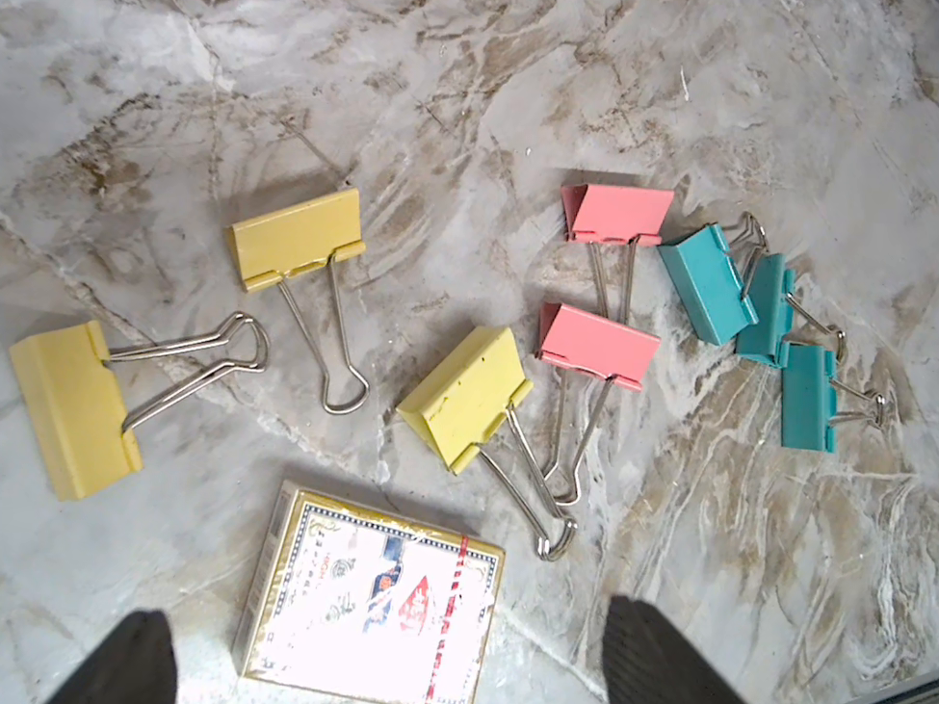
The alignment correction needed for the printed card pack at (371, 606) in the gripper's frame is 6 millimetres to the left and 115 millimetres down.
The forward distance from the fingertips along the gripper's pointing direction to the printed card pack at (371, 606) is 93 millimetres.
